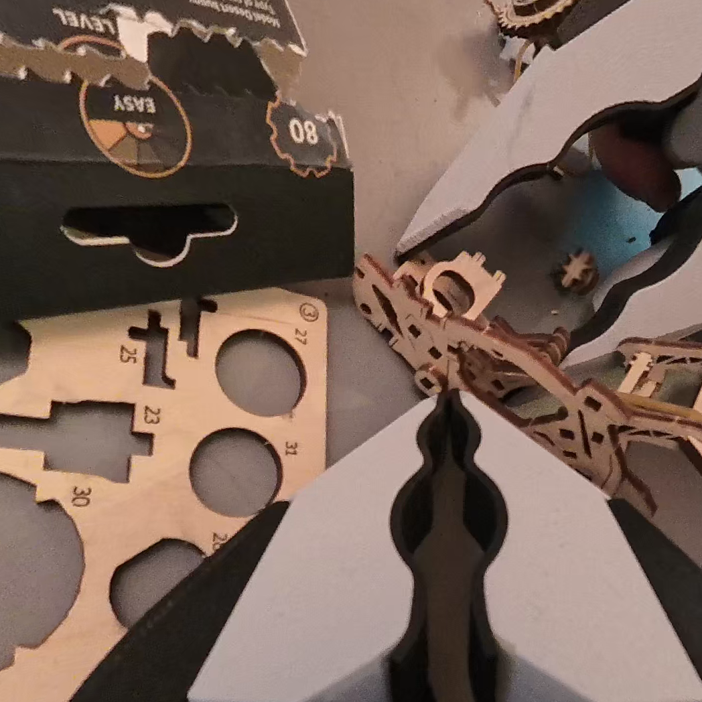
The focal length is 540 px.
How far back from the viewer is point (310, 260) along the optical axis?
140 millimetres

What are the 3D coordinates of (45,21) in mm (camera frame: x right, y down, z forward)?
(-47, -50, 112)

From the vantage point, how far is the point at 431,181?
0.624 feet

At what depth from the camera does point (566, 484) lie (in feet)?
0.29

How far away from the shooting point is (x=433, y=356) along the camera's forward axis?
0.15m

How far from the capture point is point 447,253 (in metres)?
0.18

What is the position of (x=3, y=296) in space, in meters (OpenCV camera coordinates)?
(-0.056, -0.007, 0.108)

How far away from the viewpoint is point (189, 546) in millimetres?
115

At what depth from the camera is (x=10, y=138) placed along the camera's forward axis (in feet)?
0.34

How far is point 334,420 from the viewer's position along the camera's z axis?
141mm

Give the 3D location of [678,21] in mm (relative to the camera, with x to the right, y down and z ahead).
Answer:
(84, -81, 140)

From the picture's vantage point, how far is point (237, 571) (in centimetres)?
8.0
